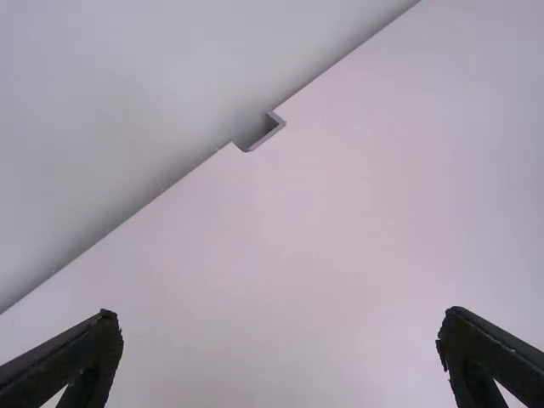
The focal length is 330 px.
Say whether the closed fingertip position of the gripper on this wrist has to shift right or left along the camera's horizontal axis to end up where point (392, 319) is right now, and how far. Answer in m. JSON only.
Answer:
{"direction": "right", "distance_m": 0.099}

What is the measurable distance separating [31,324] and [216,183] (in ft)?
0.78

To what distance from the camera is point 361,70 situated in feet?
1.45

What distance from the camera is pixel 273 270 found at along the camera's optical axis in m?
0.33

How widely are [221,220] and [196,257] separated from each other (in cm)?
4.8

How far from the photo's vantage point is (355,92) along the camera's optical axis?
425 millimetres

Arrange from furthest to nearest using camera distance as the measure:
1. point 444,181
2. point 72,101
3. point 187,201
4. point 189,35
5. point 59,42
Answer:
point 187,201 → point 444,181 → point 189,35 → point 72,101 → point 59,42

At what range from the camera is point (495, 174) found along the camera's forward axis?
34.2 centimetres

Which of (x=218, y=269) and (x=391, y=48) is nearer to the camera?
(x=218, y=269)

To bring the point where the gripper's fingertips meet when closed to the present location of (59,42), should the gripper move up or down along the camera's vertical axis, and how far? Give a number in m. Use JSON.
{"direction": "up", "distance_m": 0.161}

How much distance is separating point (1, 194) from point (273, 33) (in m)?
0.32

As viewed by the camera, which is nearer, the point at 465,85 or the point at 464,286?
the point at 464,286

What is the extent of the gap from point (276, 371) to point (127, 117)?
0.28 m

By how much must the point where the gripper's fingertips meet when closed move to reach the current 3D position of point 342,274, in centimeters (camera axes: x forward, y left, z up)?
(22.0, -5.9, -3.0)

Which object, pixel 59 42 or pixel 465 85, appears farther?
pixel 465 85

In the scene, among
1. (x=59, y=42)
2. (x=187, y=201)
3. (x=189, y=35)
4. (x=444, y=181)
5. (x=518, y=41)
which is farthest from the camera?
(x=518, y=41)

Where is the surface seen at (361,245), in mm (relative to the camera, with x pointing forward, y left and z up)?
(326, -81, -37)

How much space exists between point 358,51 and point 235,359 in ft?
1.37

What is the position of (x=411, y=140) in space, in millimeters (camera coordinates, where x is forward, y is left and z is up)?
(377, -151, 76)

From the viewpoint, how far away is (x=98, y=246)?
1.209ft

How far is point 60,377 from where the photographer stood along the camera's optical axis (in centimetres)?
7.0

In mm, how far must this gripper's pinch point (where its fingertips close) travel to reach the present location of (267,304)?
224

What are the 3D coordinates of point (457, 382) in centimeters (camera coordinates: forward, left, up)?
(8.5, -4.6, -4.6)

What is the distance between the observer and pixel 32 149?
11.35 inches

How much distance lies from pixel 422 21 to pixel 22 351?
24.93 inches

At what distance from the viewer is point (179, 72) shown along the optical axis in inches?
13.16

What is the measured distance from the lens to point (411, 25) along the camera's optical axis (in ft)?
1.55
